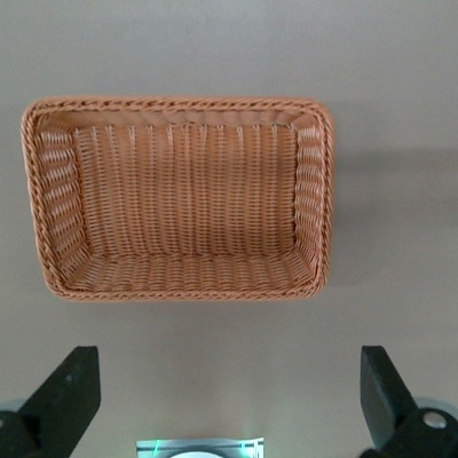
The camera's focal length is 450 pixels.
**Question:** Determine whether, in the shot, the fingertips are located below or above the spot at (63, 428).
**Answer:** above

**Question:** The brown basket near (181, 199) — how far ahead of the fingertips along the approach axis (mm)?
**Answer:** 400 mm

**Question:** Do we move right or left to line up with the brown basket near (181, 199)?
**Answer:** left

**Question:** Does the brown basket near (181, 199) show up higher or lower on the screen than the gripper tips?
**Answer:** higher

